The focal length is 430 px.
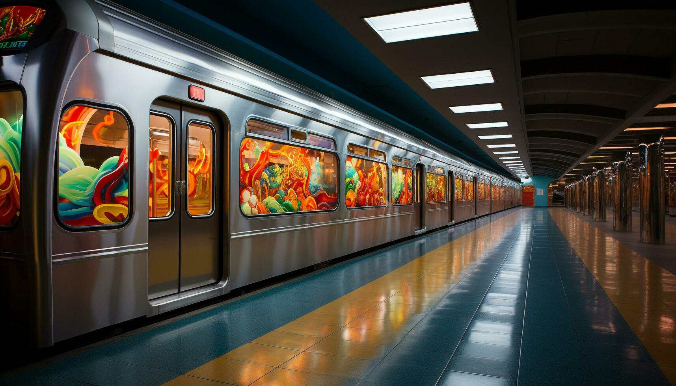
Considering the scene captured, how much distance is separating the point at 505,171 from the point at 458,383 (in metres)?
45.6

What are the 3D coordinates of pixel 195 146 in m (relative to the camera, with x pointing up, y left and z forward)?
(0.50, 1.52, 4.59)

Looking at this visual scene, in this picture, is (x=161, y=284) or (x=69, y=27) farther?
(x=161, y=284)

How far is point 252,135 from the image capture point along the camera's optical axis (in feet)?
17.1

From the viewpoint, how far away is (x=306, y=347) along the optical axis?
3.46 meters

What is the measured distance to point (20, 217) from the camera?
3145 millimetres

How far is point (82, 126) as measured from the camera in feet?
11.0

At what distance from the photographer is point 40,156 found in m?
3.06

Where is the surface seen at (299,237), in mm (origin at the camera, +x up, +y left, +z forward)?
(-651, 562, 6289)

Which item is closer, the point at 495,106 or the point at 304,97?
the point at 304,97

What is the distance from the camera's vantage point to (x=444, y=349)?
3.43m

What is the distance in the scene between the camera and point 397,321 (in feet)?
13.6

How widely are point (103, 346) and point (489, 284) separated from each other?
460 cm

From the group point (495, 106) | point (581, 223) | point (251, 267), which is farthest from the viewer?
point (581, 223)

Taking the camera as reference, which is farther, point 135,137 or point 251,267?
point 251,267

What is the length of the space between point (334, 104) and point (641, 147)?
930 cm

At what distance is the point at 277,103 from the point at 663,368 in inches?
182

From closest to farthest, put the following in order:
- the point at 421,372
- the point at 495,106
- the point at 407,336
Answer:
the point at 421,372, the point at 407,336, the point at 495,106

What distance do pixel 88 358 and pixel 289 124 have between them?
3631 mm

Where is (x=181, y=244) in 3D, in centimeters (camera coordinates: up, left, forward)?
(-53, 161, 443)

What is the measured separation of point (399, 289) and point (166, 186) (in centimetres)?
309

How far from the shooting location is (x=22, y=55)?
3.20 metres

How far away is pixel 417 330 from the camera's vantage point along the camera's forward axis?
12.8ft
